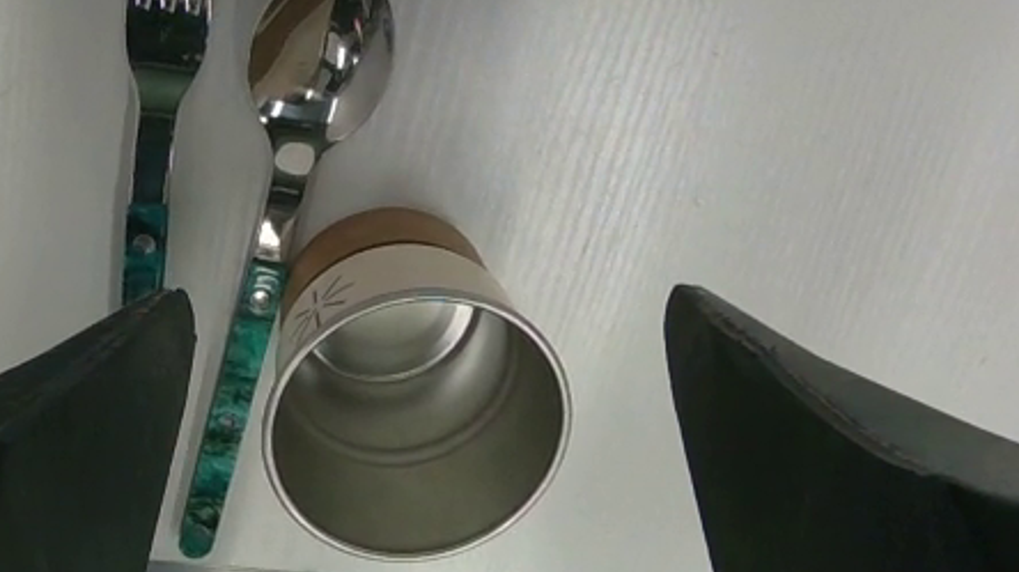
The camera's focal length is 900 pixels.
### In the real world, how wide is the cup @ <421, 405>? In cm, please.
7.5 cm

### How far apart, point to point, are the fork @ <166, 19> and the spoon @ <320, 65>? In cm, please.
4.8 cm

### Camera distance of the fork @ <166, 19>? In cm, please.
25.9 cm

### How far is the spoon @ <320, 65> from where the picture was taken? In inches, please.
10.0 in

